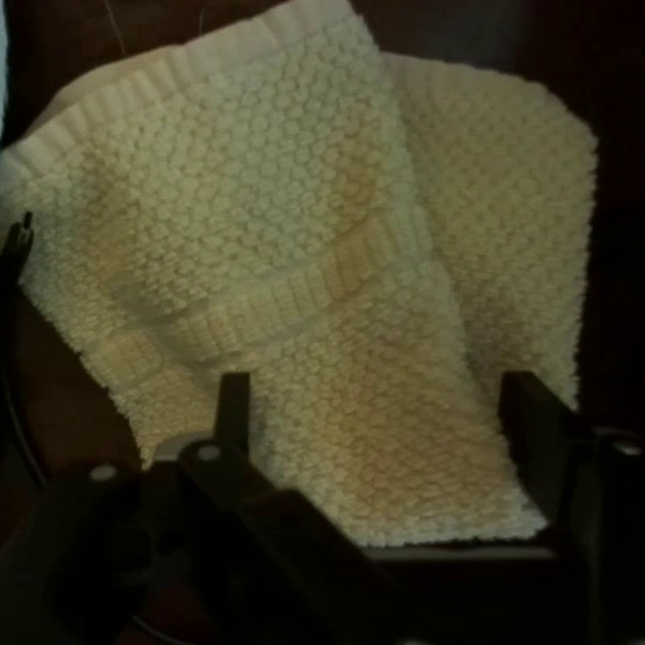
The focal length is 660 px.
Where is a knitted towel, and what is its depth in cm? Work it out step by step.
Position in the image: (305, 195)
Edges: (21, 141), (573, 358)
Size in the image = √((573 − 21)² + (358 − 141)²) = 593 px
Physical size ≈ 15.1 cm
Depth = focal length × physical size / size in the image = 660 × 15.1 / 593 = 16.8 cm
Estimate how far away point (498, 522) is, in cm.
15.6
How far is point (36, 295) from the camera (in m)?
0.193
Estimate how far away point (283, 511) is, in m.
0.097
